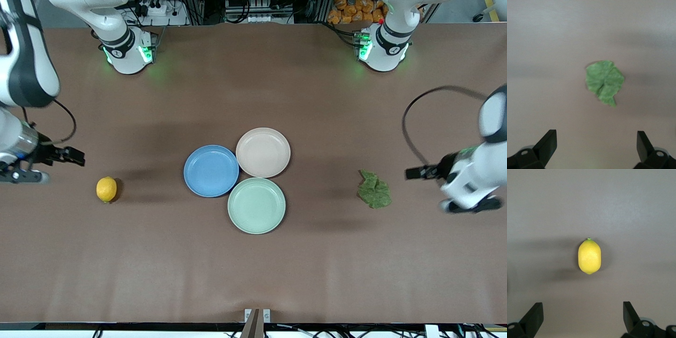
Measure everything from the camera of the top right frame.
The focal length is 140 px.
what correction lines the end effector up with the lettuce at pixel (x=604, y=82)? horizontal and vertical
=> Right 0.7 centimetres, up 5.2 centimetres
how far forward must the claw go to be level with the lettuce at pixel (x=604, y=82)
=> 24.6 centimetres
